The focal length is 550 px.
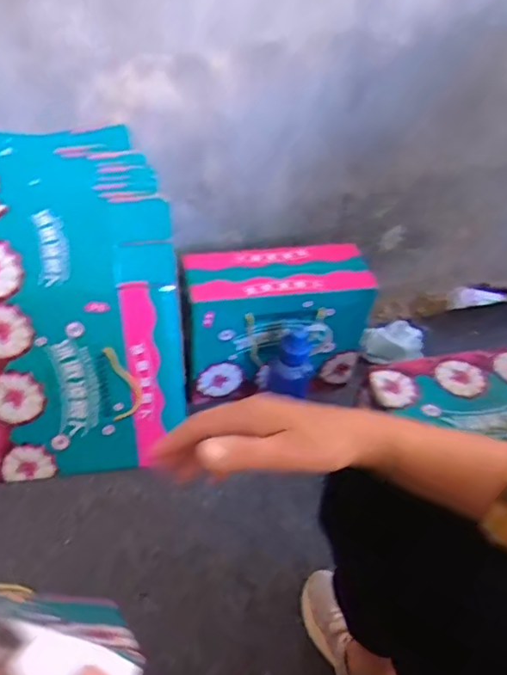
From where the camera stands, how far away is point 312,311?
41.69 inches

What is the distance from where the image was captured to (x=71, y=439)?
3.198 ft

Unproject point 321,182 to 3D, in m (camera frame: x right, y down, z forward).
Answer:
(0.130, -0.300, 1.191)

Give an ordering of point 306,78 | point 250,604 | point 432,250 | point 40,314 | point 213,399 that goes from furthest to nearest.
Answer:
point 432,250, point 213,399, point 306,78, point 40,314, point 250,604

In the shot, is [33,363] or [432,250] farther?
[432,250]

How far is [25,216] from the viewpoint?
900 mm

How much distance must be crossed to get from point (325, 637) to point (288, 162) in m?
0.85

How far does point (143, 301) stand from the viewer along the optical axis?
96.0 cm

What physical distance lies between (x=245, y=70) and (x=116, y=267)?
384 millimetres

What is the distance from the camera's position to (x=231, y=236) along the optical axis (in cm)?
119.6

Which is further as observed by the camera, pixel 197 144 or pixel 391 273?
pixel 391 273

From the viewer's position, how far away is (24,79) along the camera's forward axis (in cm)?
89.0

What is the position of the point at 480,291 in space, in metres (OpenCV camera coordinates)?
(0.548, -0.101, 1.446)

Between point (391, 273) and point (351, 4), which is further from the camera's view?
point (391, 273)

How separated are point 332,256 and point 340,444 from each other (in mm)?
816

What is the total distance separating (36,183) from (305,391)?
0.64 meters

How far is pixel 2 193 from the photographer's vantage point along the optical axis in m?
0.90

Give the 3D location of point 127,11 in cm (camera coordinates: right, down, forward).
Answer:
(-19.2, -47.5, 89.1)

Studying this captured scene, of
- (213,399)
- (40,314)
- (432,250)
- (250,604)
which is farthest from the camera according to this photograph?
(432,250)

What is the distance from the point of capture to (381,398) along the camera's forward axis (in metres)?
1.03

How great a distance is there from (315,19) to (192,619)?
101.0 cm

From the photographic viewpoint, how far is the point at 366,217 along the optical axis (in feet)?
4.18

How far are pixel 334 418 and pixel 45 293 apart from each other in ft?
2.24
